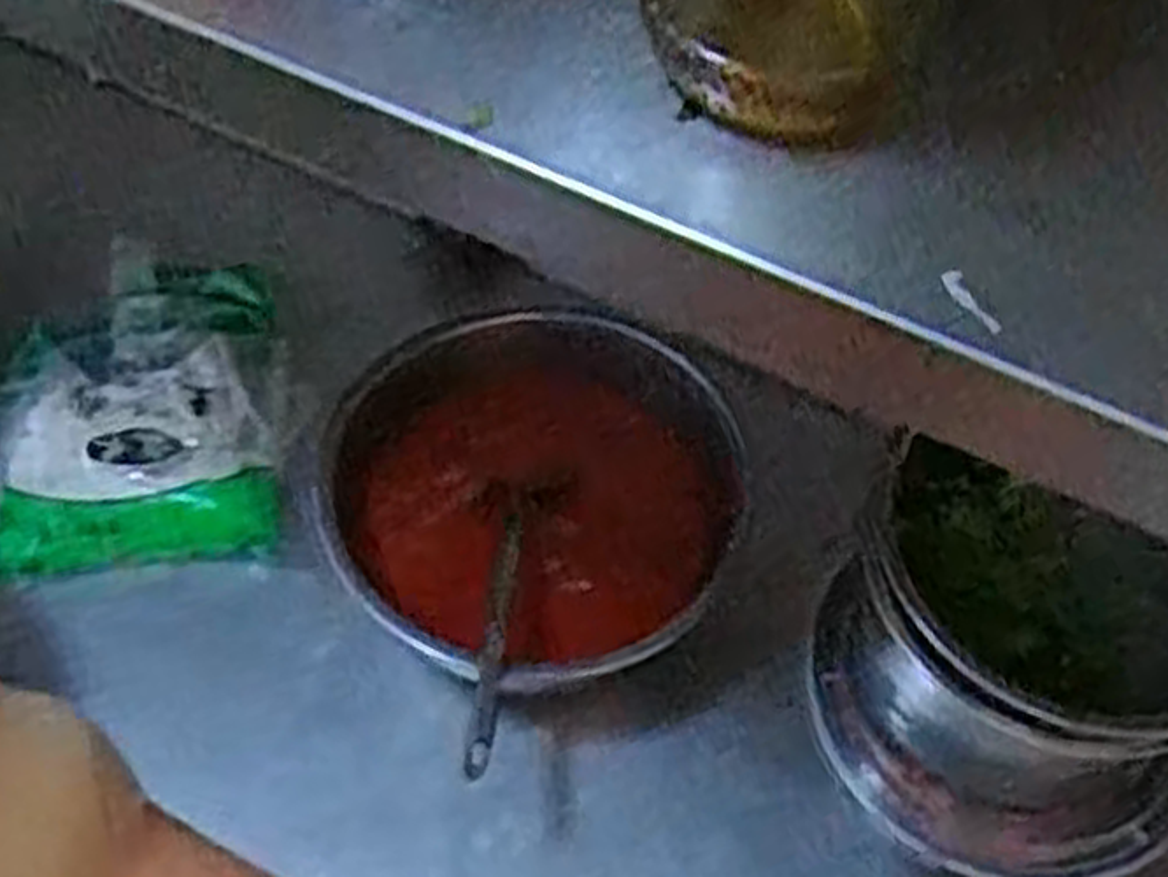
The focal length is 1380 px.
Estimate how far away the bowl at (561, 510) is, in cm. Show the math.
Edge pixels: (368, 614), (715, 385)
Actual size ≈ 20.4 cm
Size in pixels = √((715 - 368)² + (614 - 385)²) = 416 px
Depth = focal length · actual size / size in pixels = 1380 · 20.4 / 416 = 67.7 cm
